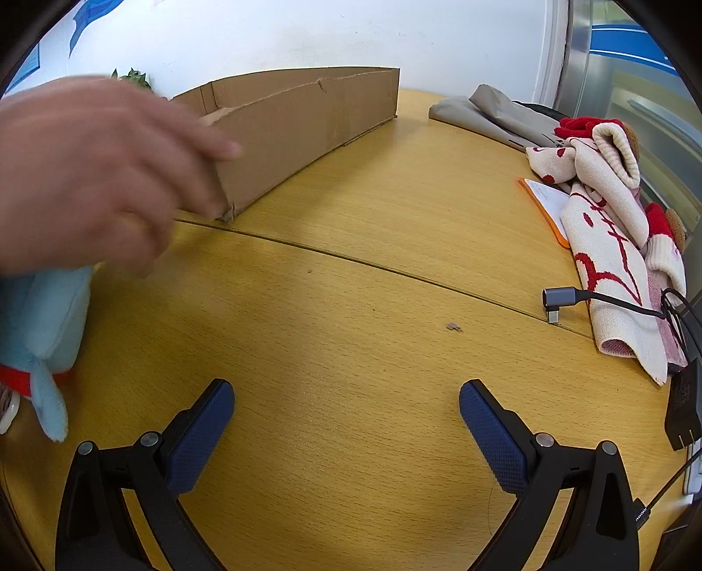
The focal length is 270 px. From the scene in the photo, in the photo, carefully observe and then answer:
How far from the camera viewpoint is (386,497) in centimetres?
8.7

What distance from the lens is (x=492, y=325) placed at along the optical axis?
0.13 meters

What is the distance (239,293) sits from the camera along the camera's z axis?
0.15 m

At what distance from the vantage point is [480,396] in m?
0.09

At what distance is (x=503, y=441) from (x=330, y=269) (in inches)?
4.96

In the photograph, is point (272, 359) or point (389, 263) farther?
point (389, 263)

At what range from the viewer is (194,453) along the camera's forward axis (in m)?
0.07

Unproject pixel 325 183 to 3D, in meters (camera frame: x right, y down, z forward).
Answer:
(-0.020, -0.104, 0.219)

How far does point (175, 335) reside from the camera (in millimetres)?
131

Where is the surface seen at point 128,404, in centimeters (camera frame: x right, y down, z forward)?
(-12.2, 5.6, 10.5)

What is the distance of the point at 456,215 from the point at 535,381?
0.452 ft

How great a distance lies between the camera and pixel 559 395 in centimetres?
10.7

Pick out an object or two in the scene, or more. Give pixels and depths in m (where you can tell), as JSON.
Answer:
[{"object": "orange-edged booklet", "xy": [543, 197], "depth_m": 0.216}, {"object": "grey USB cable plug", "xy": [561, 303]}, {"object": "light blue plush", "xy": [44, 316]}, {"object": "black adapter", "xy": [684, 403]}]

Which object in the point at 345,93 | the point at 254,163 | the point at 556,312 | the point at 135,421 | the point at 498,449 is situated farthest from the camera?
the point at 345,93

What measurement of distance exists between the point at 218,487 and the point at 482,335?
149 millimetres

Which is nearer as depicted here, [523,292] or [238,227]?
[523,292]

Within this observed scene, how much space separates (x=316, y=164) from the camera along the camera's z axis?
244 mm

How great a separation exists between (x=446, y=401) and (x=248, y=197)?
0.647ft
